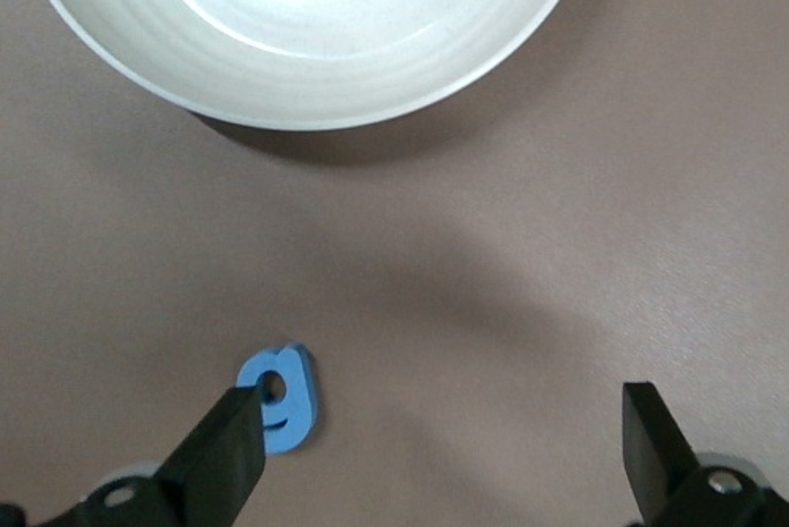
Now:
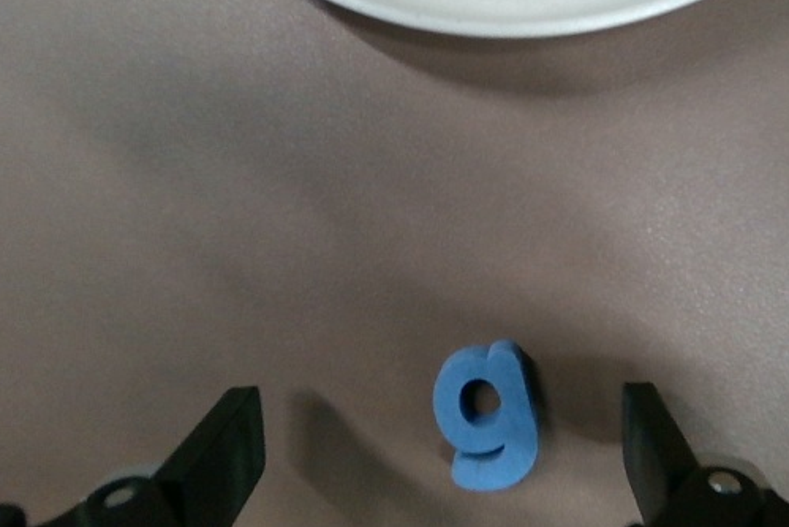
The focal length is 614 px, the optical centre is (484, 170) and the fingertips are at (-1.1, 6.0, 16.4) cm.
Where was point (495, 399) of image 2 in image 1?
[282, 385]
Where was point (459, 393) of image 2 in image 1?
[256, 380]
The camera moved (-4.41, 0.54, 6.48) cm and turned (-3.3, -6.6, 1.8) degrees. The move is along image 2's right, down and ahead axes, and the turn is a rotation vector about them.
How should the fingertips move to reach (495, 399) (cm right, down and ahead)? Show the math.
In image 1: (282, 385)
Lens distortion: small
With the camera's turn undone = (282, 385) rotated by (3.3, 6.6, -1.8) degrees = (367, 345)
Shift in x = 367 - 495 = -128 px
Pixels from centre = 367 - 484 = -117 px
Depth = (focal length × move right - pixels from centre × move ahead) / shift = (614 × (-4.41) - (-117) × 6.48) / (-128) = (-2707.74 - (-758.16)) / (-128) = -1949.58 / (-128) = 15.2 cm
Right of the camera = (x - centre x) × depth / focal length = (495 - 484) × 15.2 / 614 = 0.3 cm
Down from the camera = (y - centre y) × depth / focal length = (399 - 170) × 15.2 / 614 = 5.7 cm
Offset = (right, down, depth) - fingertips = (0.3, 5.7, 15.2) - (-1.1, 6.0, 16.4) = (1.4, -0.3, -1.2) cm
Is that point where the fingertips would close? yes
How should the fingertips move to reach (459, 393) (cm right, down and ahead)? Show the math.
In image 1: (256, 380)
Lens distortion: small
With the camera's turn undone = (256, 380) rotated by (3.3, 6.6, -1.8) degrees = (342, 340)
Shift in x = 342 - 459 = -117 px
Pixels from centre = 342 - 484 = -142 px
Depth = (focal length × move right - pixels from centre × move ahead) / shift = (614 × (-4.41) - (-142) × 6.48) / (-117) = (-2707.74 - (-920.16)) / (-117) = -1787.58 / (-117) = 15.3 cm
Right of the camera = (x - centre x) × depth / focal length = (459 - 484) × 15.3 / 614 = -0.6 cm
Down from the camera = (y - centre y) × depth / focal length = (393 - 170) × 15.3 / 614 = 5.6 cm
Offset = (right, down, depth) - fingertips = (-0.6, 5.6, 15.3) - (-1.1, 6.0, 16.4) = (0.5, -0.4, -1.1) cm
Is that point where the fingertips would close? yes
